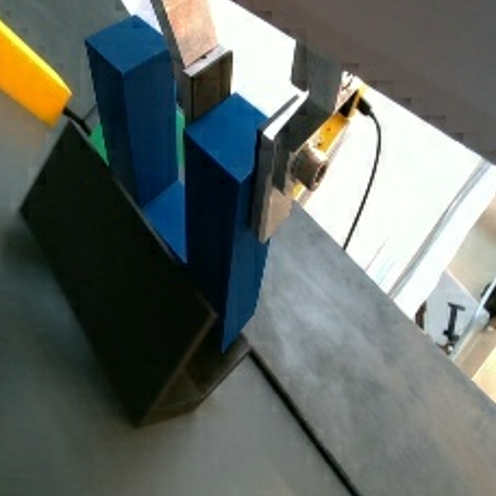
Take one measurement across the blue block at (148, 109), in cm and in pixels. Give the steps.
Actual span ≈ 3.8 cm
Opposite edges: (101, 118), (174, 105)
Apparent span = √((174 − 101)² + (118 − 105)²) = 74 px
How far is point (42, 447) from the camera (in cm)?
10.2
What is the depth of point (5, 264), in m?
0.148
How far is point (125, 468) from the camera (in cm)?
12.1
